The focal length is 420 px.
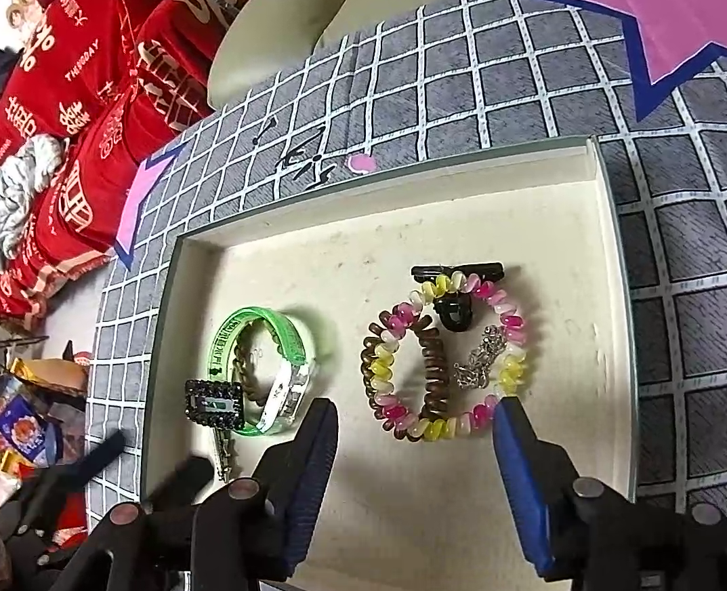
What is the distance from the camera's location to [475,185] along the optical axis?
0.203 meters

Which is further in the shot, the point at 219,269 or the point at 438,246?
the point at 219,269

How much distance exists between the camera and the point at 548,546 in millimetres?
64

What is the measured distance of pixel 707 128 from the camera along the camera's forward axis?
0.491 ft

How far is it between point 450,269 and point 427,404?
0.208ft

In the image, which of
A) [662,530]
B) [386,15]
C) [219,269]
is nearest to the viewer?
[662,530]

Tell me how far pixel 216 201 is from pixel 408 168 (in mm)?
212

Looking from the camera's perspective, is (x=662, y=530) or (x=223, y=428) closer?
(x=662, y=530)

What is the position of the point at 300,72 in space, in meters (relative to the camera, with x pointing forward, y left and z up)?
(0.356, 0.065, 0.212)

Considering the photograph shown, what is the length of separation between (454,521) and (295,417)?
106mm

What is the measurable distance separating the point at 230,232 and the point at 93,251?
1.532 m

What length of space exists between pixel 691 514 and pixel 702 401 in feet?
0.324

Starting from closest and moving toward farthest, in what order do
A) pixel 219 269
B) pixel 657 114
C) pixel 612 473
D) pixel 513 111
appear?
pixel 612 473 < pixel 657 114 < pixel 513 111 < pixel 219 269

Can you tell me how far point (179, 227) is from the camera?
1.221 feet

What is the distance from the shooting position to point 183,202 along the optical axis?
0.389 metres

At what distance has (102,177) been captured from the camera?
108.1 centimetres

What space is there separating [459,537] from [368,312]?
124 mm

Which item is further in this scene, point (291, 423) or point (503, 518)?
point (291, 423)

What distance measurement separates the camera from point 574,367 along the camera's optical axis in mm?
160

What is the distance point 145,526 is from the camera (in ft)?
0.237

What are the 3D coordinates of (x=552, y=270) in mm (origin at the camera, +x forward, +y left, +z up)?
(179, -87, 12)

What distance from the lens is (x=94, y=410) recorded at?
38.3 centimetres

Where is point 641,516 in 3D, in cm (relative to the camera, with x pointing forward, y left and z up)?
(6.2, -5.5, -4.5)
